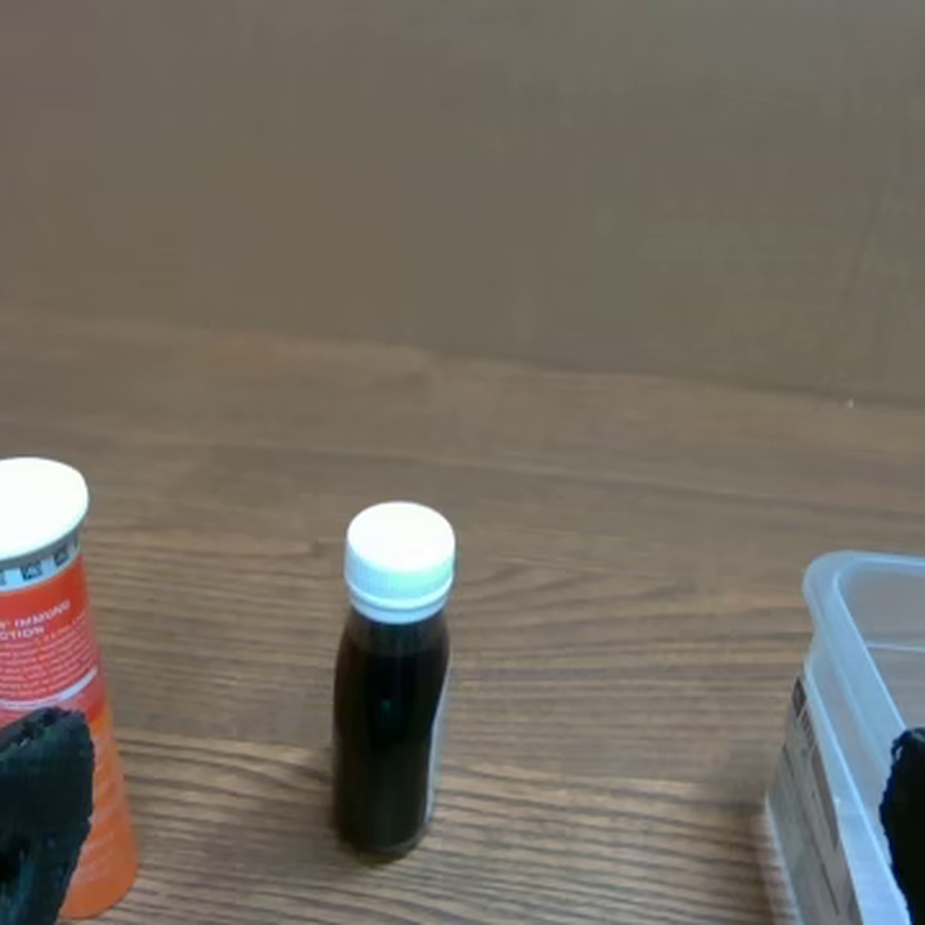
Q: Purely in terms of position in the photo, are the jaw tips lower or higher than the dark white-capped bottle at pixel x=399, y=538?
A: lower
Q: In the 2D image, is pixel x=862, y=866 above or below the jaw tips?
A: below
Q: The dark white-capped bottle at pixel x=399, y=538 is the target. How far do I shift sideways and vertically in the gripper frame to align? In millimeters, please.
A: left by 23, down by 43
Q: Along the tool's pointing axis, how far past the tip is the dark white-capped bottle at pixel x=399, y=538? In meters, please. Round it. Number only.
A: 0.12
